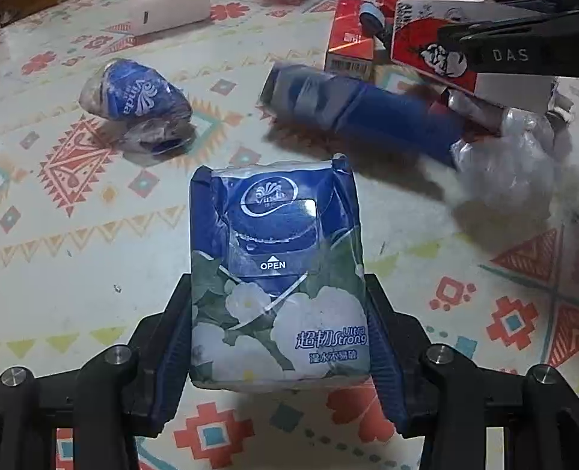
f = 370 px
Locate a crumpled blue wrapper and estimate the distance from the camera (centimeters).
(138, 100), 23.5 cm

Depth to the blue tissue pack at (276, 274), please. [centimeters]
Around 10.4 cm.

